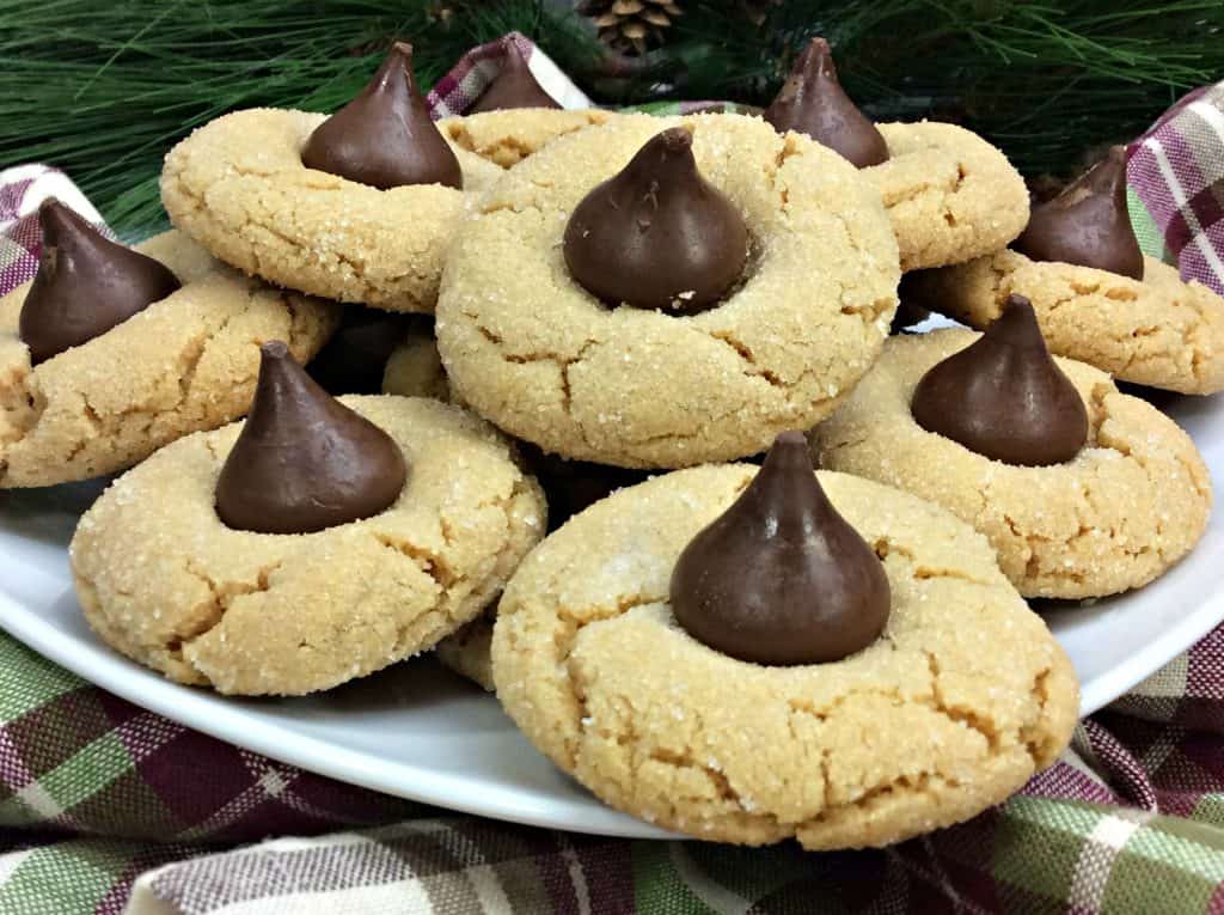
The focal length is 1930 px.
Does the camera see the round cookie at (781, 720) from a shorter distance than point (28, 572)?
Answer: Yes.
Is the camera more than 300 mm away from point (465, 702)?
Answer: No.
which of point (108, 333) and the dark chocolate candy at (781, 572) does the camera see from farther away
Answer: Point (108, 333).
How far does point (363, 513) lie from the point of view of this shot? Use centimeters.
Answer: About 22 cm.
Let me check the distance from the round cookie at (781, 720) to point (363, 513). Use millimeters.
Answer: About 58 mm.
